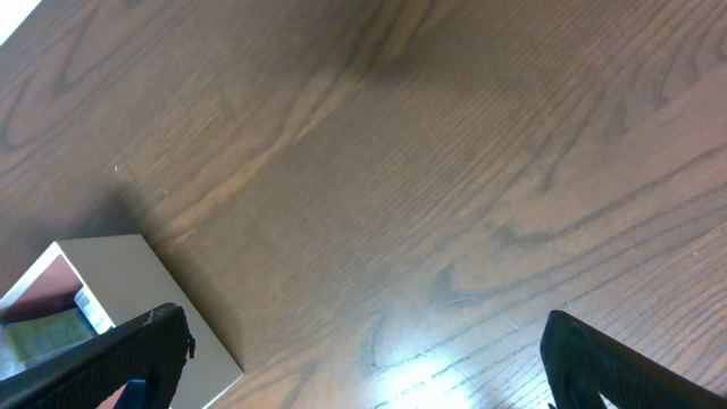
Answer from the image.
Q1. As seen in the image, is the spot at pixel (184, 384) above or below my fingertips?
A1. below

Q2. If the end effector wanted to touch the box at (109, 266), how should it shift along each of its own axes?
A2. left 0.230 meters, down 0.120 meters, forward 0.206 meters

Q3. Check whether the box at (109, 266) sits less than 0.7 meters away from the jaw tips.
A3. yes

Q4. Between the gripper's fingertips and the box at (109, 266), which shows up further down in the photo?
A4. the gripper's fingertips

